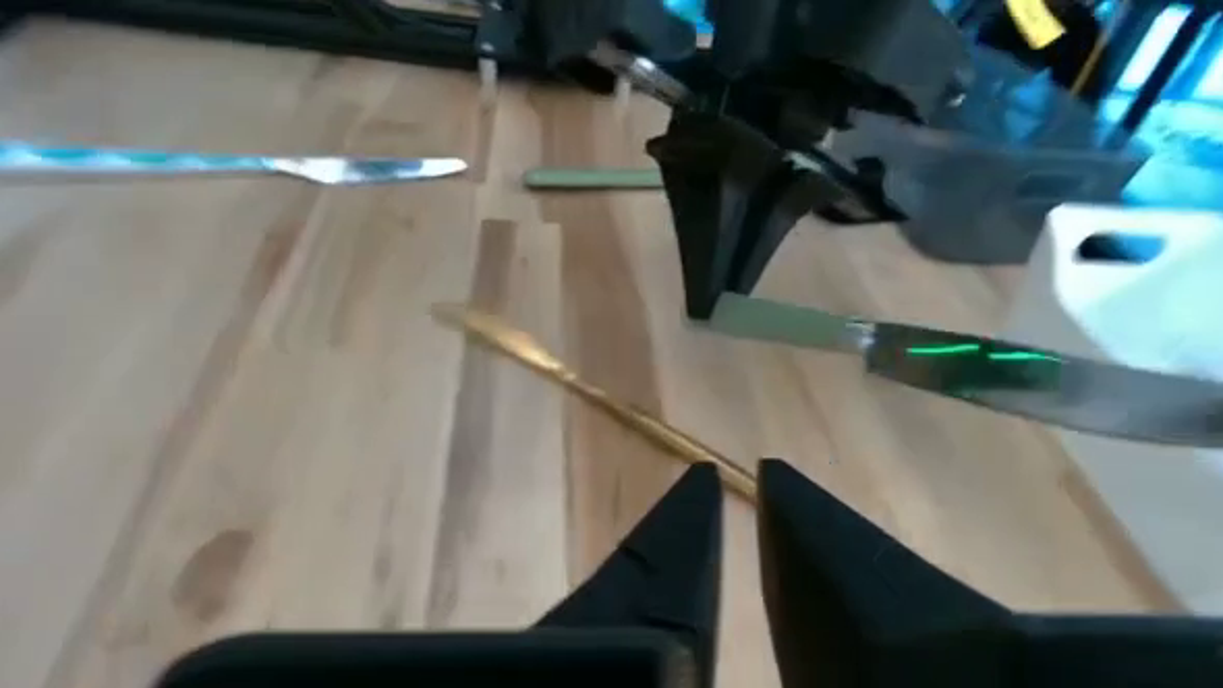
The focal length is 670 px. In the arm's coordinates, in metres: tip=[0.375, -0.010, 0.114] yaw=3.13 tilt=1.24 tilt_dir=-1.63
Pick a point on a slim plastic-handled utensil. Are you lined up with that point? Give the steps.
Slim plastic-handled utensil: at (30, 162)
Spot straight below the gripper: below the image
Offset right in the image ≈ -0.327 m
Offset up in the image ≈ 0.250 m
Image right, in the arm's axes = (cos(yaw), sin(yaw)) = (cos(3.13), sin(3.13)) = (-1.000, 0.012)
Image up, in the arm's axes = (-sin(yaw), cos(yaw)) = (-0.012, -1.000)
Move = offset right × image right + offset up × image up = -0.327 × (-1.000, 0.012) + 0.250 × (-0.012, -1.000) = (0.324, -0.254) m
New position = tip + move = (0.375, -0.010) + (0.324, -0.254) = (0.699, -0.264) m
Length of the move = √(0.324² + (-0.254)²) = 0.412 m
Lined up (within 0.02 m)? 0.412 ≥ 0.02, so no
